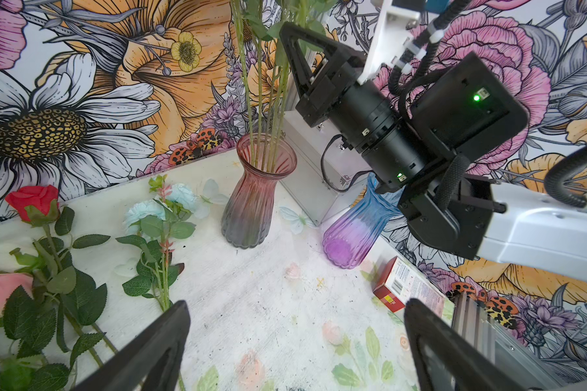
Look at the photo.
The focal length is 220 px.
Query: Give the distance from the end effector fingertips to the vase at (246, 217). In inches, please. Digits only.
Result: 13.0
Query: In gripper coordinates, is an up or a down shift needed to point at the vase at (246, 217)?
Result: down
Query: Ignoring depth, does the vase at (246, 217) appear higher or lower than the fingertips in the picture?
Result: higher
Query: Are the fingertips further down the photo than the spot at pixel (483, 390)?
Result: no
